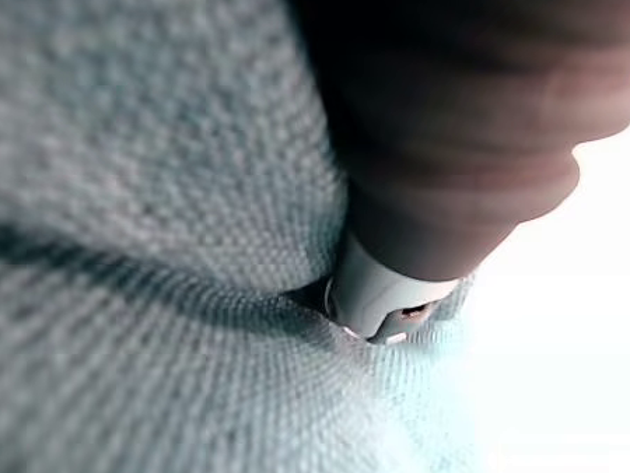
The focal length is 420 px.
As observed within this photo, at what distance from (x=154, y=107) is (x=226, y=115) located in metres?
0.011

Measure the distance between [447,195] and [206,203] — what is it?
0.141 feet

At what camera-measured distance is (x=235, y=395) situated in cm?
7.6

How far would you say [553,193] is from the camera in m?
0.075

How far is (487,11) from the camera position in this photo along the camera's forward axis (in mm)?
56

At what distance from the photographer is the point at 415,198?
7.4cm

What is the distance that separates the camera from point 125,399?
0.063 m

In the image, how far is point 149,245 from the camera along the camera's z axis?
7.8 cm

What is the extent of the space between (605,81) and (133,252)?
0.083m

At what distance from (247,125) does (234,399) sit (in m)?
0.049

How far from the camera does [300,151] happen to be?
7.8 cm

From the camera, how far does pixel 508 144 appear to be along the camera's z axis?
6.8 cm

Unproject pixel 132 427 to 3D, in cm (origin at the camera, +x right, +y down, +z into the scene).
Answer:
(-2.7, 2.8, 6.1)

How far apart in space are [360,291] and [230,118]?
0.039 metres

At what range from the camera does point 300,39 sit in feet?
0.234

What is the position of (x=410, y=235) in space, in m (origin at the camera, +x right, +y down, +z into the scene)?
(0.017, 0.000, 0.077)

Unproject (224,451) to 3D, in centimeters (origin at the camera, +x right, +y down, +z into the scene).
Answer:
(-1.5, 3.6, 6.8)
